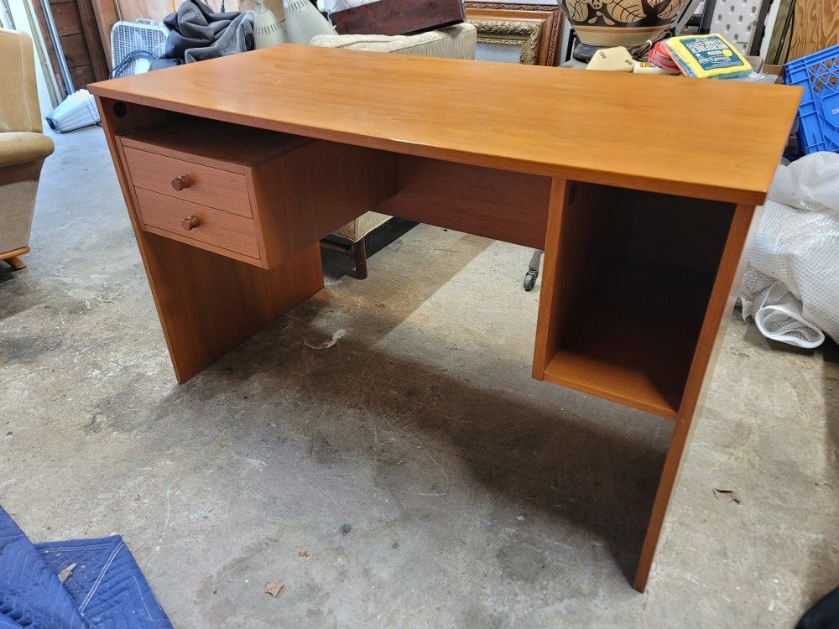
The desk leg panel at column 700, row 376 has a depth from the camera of 1.26 m.
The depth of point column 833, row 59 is 2.22 m.
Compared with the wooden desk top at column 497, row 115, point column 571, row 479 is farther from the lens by 0.31 m.
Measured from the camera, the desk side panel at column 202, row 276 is 1.99 m away.
